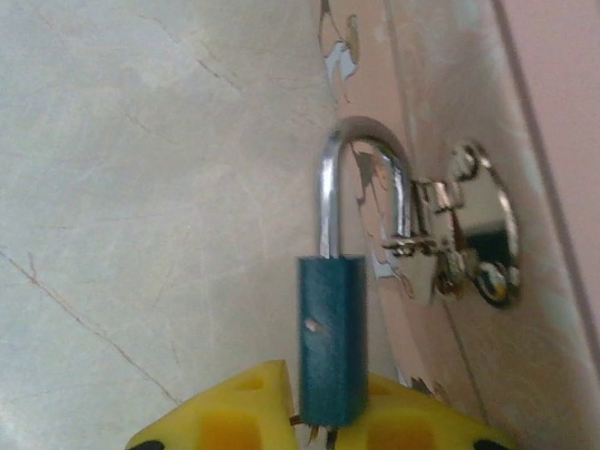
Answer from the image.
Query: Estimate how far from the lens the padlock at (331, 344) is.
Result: 6.1 cm
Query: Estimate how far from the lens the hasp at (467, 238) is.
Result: 5.9 cm
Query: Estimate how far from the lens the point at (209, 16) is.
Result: 14.0 cm
